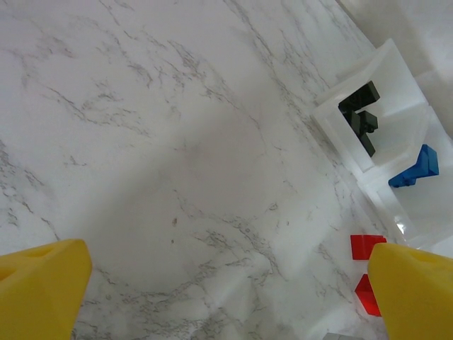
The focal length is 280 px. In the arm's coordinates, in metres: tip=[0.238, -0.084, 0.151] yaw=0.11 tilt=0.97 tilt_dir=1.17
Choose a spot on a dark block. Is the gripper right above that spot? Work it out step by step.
Dark block: pixel (365, 95)
Spot straight below the gripper: (119, 250)
Error right in the image: about 0.338 m
Error up in the image: about 0.234 m
Image right, in the arm's axes = (cos(yaw), sin(yaw)) = (cos(0.11), sin(0.11)) = (0.994, 0.110)
Image up, in the arm's axes = (-sin(yaw), cos(yaw)) = (-0.110, 0.994)
Move = error right * image right + error up * image up = 0.338 * (0.994, 0.110) + 0.234 * (-0.110, 0.994) = (0.310, 0.270) m
Target = tip + move = (0.238, -0.084) + (0.310, 0.270) = (0.548, 0.186) m
Length of the move = sqrt(0.310^2 + 0.270^2) = 0.411 m
Lined up (within 0.02 m)? 0.411 >= 0.02, so no
